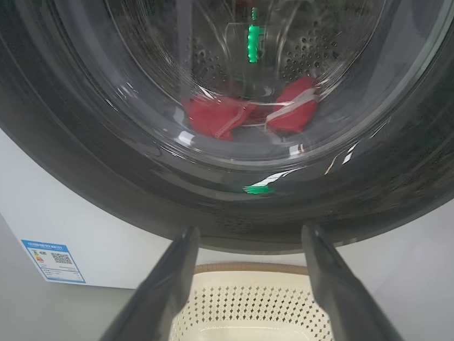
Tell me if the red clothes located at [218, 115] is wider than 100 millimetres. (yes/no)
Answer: No.
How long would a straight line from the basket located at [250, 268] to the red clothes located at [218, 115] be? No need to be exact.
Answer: About 230 millimetres.
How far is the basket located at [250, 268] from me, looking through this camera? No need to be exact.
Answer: About 403 millimetres.
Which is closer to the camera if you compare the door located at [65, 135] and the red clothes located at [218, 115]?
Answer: The door.
